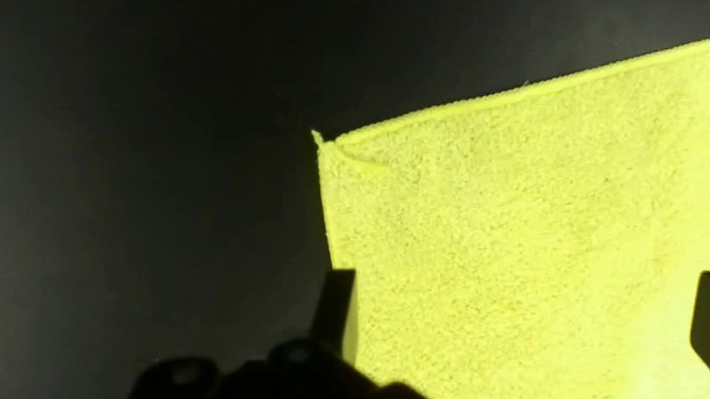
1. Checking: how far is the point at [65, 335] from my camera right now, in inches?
10.5 in
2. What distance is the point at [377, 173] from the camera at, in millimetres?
268 mm
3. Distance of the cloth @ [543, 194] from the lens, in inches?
11.1 in
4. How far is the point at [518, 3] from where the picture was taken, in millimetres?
264 mm
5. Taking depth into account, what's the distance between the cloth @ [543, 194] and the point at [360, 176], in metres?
0.085 m
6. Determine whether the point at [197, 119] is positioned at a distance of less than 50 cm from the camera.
yes
